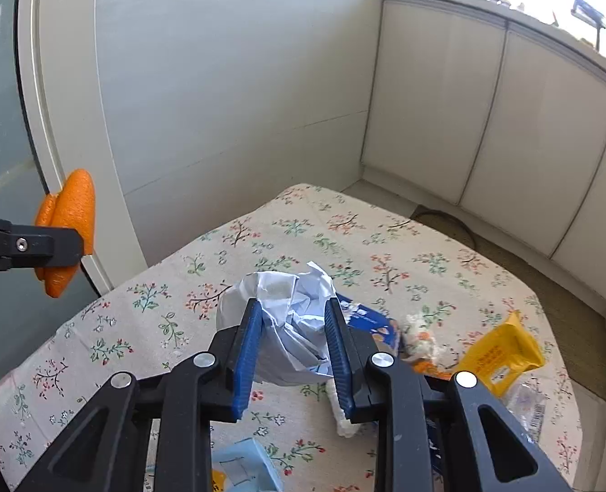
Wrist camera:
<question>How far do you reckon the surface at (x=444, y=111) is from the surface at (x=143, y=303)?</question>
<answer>approximately 0.898 meters</answer>
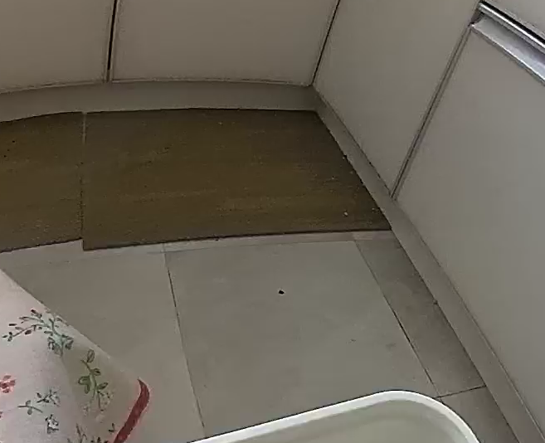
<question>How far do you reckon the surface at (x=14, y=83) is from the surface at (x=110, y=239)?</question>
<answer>approximately 0.404 meters</answer>
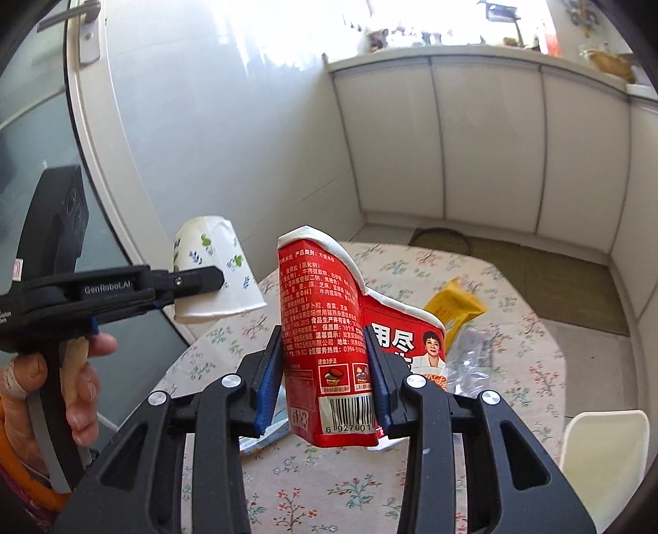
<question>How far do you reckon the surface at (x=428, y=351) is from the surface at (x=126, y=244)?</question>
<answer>approximately 0.439 meters</answer>
